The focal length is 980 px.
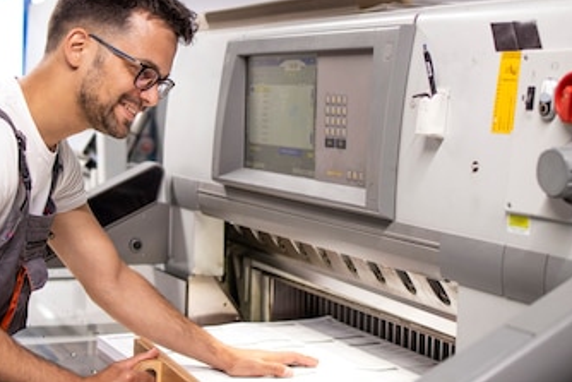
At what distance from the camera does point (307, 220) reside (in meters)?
1.75

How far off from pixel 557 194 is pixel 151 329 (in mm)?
910

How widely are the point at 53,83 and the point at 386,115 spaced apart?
1.92 ft

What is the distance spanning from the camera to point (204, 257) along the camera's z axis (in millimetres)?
2189

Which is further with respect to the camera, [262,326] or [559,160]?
[262,326]

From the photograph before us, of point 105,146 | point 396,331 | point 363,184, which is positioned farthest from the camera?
point 105,146

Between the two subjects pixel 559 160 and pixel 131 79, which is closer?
pixel 559 160

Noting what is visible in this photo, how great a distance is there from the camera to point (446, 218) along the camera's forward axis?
1.44 metres

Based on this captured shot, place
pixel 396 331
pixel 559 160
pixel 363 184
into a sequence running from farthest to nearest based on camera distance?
pixel 396 331, pixel 363 184, pixel 559 160

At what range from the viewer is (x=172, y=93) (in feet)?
7.57

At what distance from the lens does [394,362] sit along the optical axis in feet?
5.89

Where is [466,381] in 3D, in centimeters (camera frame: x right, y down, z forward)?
(19, 20, 108)

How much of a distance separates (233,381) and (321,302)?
0.50m

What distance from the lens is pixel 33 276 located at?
175 centimetres

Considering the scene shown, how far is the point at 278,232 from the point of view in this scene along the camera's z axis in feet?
6.10

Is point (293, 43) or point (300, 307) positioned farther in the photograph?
point (300, 307)

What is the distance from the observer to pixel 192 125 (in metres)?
2.17

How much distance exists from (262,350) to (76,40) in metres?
0.66

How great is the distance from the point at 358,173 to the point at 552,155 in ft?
1.53

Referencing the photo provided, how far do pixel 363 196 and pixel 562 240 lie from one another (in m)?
0.41

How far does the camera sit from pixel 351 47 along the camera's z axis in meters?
1.64

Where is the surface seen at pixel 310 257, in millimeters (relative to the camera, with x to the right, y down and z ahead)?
(48, 130, 1937)

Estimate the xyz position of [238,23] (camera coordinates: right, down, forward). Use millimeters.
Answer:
(-102, -366, 2111)
